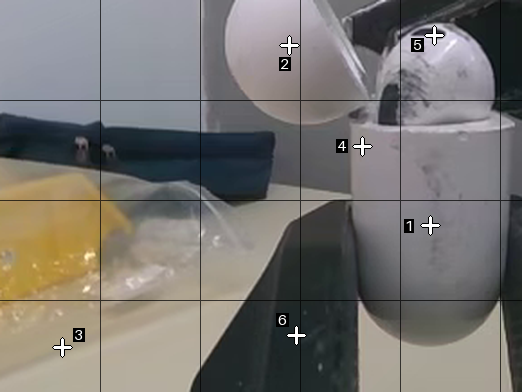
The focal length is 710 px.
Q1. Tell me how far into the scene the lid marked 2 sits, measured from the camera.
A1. 9 centimetres

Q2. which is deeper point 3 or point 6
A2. Point 3

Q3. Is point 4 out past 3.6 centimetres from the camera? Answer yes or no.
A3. Yes

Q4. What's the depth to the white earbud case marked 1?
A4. 8 centimetres

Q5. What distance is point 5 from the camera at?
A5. 8 centimetres

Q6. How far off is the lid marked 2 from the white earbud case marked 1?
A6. 3 centimetres

